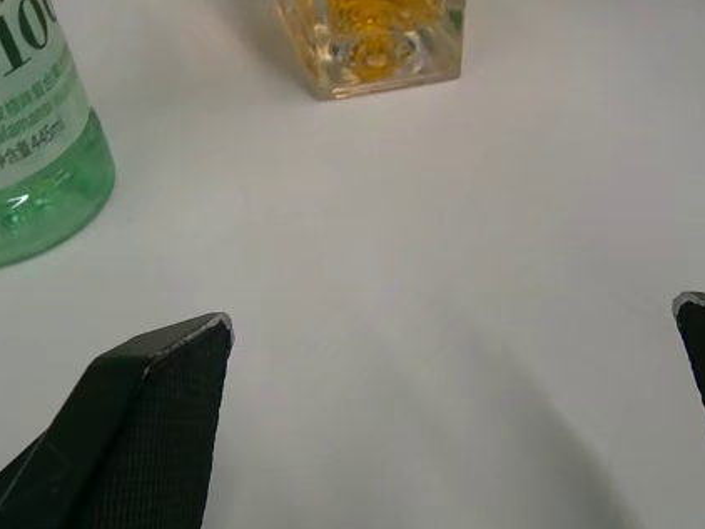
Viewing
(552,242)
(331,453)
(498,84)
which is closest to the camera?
(331,453)

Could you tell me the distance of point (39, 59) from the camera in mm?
153

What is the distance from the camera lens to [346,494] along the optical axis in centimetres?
12.3

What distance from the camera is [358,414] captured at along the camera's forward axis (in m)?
0.135

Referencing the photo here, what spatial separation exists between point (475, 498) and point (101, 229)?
118 mm

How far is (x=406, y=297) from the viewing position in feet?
0.518

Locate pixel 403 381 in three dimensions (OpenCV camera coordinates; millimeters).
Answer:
(11, 25, 141)

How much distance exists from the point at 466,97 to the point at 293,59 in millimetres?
67

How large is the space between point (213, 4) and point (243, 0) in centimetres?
1.2

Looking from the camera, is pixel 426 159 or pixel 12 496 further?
pixel 426 159

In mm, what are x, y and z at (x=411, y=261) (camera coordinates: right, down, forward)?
(15, -1, 167)

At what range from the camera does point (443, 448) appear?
0.130 metres

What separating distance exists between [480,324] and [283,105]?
0.351 ft

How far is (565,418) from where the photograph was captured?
13.2 centimetres

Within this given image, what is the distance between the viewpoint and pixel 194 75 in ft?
0.772

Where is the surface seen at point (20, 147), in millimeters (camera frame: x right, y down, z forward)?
(-77, -27, 158)

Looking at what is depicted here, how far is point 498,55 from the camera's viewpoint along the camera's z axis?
0.774 feet

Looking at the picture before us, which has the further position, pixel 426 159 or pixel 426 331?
pixel 426 159

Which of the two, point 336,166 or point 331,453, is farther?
point 336,166

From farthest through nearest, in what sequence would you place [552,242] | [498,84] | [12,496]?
[498,84]
[552,242]
[12,496]

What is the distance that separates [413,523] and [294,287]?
64 mm

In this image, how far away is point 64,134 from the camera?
16.5cm
